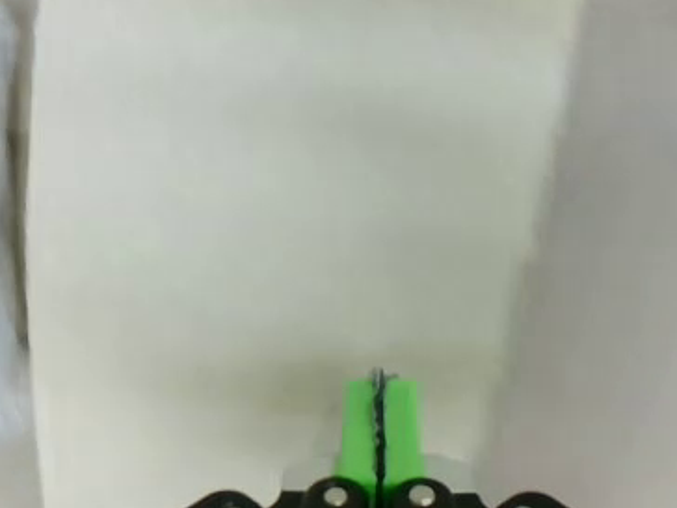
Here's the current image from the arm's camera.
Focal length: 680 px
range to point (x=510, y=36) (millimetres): 161
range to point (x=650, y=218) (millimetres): 256
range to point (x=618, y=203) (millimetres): 255
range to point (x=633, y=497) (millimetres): 297
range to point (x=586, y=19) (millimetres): 234
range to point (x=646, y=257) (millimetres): 261
